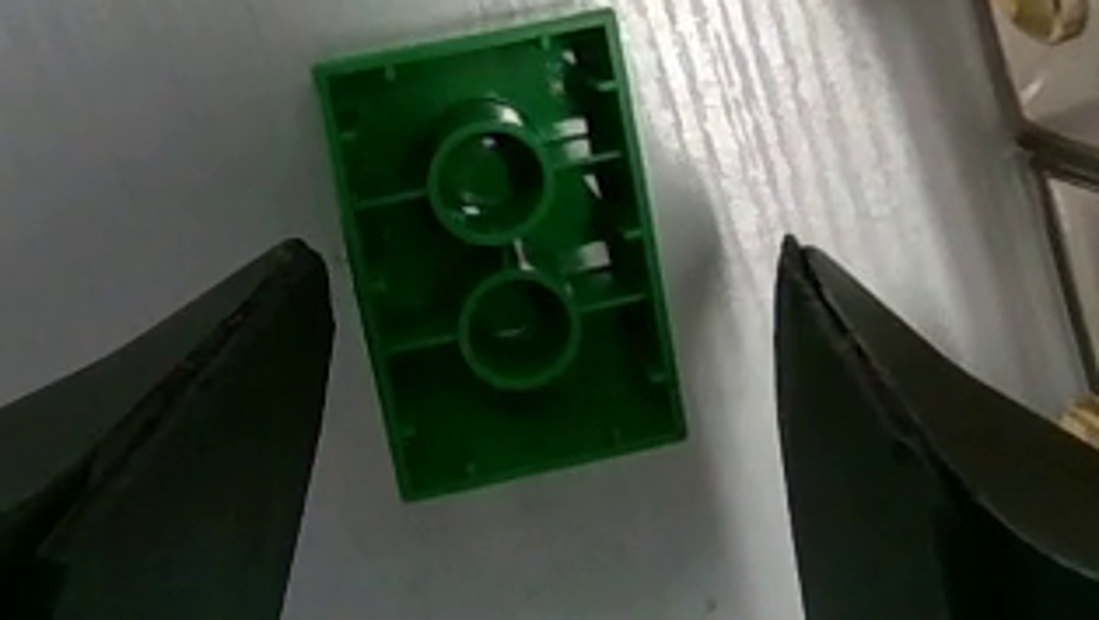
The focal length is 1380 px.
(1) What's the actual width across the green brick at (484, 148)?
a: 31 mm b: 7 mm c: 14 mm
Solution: a: 31 mm
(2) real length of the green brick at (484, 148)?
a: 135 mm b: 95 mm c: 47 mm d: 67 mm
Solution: c: 47 mm
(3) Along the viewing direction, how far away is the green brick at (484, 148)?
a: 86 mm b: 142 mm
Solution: b: 142 mm
